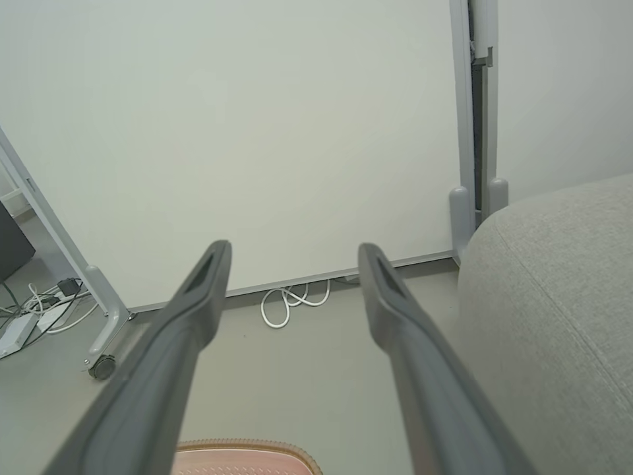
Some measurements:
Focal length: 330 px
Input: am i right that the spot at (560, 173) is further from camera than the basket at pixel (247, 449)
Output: yes
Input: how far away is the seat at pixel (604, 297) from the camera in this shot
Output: 262 millimeters
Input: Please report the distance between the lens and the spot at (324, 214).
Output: 760 millimeters
